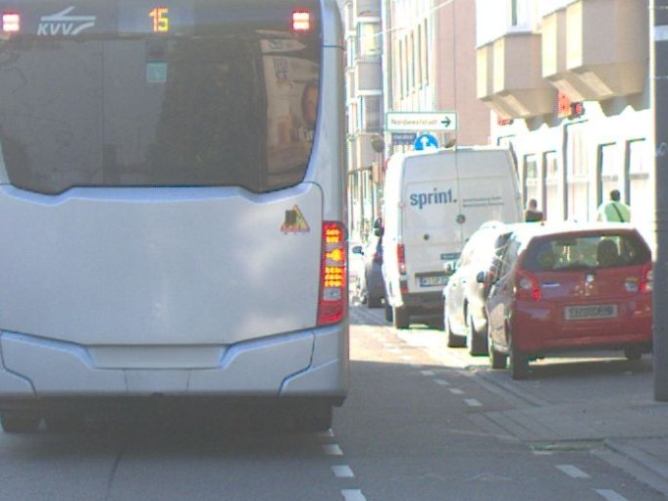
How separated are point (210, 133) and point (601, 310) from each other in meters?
11.2

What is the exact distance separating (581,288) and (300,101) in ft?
36.7

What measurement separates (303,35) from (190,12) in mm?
742

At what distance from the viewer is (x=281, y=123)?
70.9ft

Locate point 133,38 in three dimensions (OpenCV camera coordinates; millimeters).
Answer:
(-1285, -1352, 21581)

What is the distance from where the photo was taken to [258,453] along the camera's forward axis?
2271cm

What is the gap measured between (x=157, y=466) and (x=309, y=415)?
3.28 meters

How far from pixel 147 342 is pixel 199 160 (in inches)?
47.6

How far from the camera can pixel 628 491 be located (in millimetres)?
19669

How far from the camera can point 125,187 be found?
21.8 meters

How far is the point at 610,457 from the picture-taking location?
73.7 ft

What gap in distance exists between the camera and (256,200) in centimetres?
2153

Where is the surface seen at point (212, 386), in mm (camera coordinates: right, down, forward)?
(-781, 870, 21545)

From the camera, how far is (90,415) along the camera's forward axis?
24307 mm

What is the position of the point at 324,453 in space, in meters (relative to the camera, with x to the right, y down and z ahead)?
(-0.07, 1.36, 22.66)

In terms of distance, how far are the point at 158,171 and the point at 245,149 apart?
58 centimetres

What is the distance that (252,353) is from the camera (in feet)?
71.0

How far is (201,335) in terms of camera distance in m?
21.6
